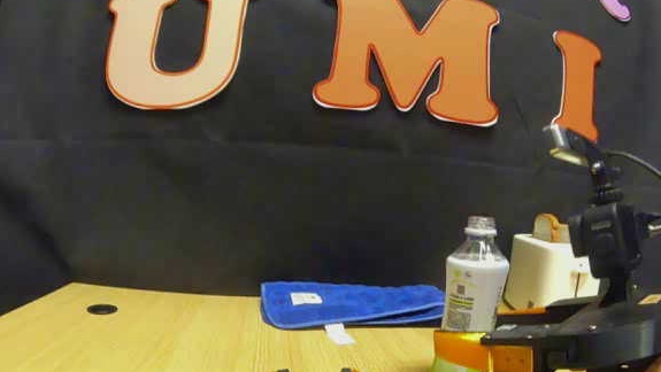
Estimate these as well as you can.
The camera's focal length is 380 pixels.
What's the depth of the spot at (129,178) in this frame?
60.2 centimeters
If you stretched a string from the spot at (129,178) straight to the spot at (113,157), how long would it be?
5.5 centimeters
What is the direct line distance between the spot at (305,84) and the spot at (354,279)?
42.8 centimeters
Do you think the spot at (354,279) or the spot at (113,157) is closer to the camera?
The spot at (113,157)
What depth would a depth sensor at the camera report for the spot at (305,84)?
64.4 centimeters
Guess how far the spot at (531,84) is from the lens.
66.3 centimeters
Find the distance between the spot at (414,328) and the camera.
54.9 centimeters
